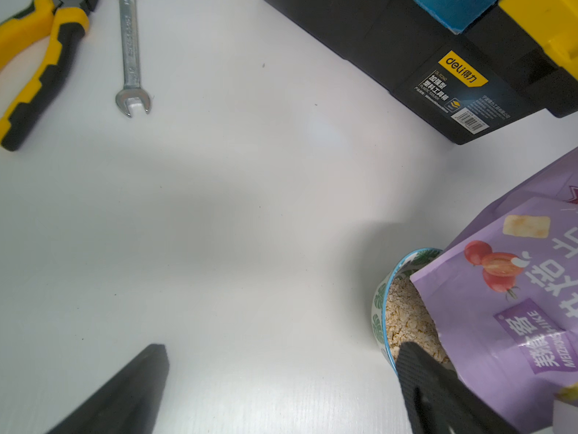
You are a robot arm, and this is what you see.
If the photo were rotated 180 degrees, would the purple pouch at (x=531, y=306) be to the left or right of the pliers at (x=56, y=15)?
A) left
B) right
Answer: A)
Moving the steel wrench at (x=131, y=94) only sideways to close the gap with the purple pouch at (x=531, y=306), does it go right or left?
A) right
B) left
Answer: A)
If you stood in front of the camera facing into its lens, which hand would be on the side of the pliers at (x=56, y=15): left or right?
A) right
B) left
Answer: A)
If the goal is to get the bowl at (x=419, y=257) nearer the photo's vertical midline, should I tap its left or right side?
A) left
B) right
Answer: B)
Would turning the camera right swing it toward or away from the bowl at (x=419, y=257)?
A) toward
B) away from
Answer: A)
